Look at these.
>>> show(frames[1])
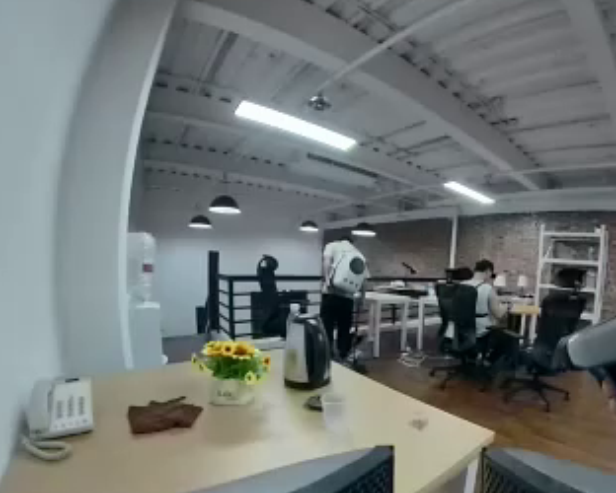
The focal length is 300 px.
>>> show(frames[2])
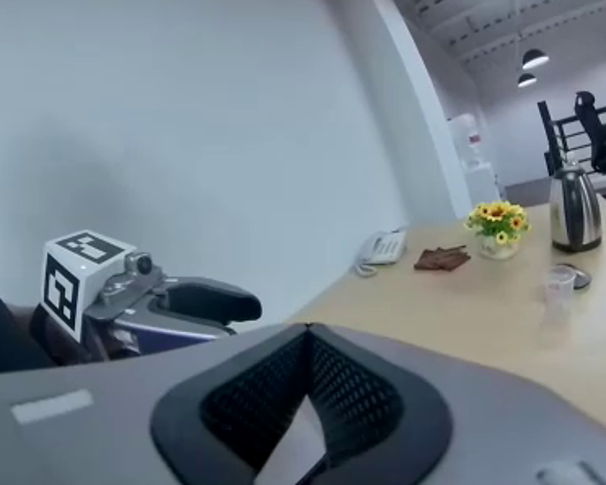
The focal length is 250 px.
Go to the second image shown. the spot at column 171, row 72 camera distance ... 0.61 m
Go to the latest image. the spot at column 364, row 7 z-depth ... 1.16 m
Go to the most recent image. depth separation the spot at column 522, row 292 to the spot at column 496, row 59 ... 3.13 m
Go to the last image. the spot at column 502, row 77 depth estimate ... 3.71 m
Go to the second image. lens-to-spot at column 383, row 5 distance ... 1.19 m
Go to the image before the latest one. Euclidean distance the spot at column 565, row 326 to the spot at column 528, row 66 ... 2.30 m
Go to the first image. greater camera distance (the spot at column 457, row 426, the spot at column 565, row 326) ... the spot at column 565, row 326
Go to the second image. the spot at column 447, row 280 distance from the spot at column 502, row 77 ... 6.18 m
